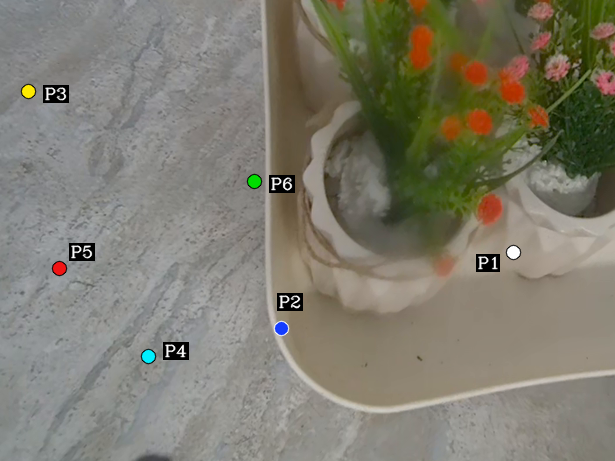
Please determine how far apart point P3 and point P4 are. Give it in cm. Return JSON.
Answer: {"result_cm": 15.6}
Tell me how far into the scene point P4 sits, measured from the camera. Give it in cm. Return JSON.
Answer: {"result_cm": 32.7}
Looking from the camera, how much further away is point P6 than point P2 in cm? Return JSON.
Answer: {"result_cm": 9.8}
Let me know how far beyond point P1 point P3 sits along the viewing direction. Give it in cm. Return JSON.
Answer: {"result_cm": 7.2}
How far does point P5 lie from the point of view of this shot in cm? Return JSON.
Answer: {"result_cm": 34.1}
